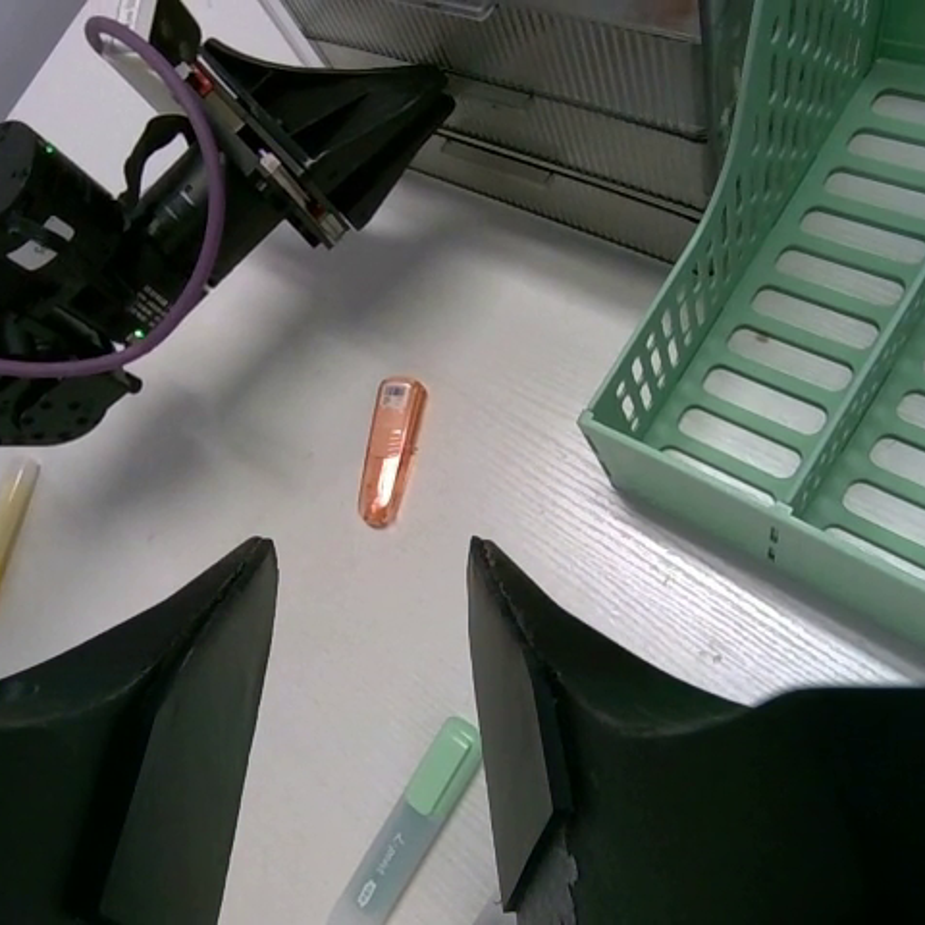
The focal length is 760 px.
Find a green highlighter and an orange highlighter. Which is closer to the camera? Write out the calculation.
Green highlighter: pixel (448, 769), depth ≈ 35.4 cm
Orange highlighter: pixel (399, 396), depth ≈ 42.9 cm
Compare the depths: 35.4 < 42.9
Closer: green highlighter
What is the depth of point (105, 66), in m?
0.677
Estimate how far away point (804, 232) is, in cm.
37.2
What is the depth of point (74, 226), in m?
0.337
